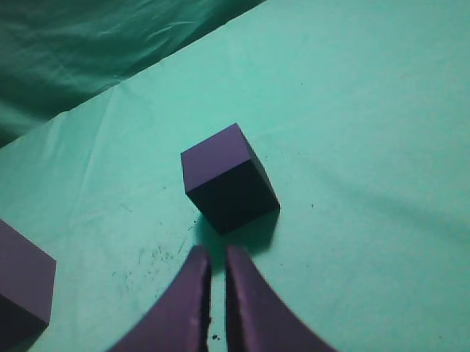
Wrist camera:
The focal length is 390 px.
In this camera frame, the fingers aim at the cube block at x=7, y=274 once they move down.
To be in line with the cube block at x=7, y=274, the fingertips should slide 6.4 in left.
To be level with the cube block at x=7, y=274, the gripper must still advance 6.1 in.
